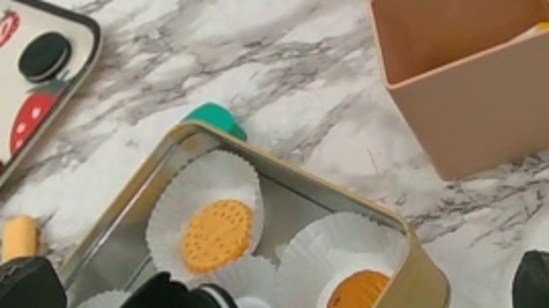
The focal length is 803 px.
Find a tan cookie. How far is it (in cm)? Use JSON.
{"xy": [217, 233], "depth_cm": 46.3}
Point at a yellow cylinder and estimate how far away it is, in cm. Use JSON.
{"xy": [21, 233], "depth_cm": 54.0}
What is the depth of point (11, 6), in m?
0.727
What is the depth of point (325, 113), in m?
0.503
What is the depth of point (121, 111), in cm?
59.1
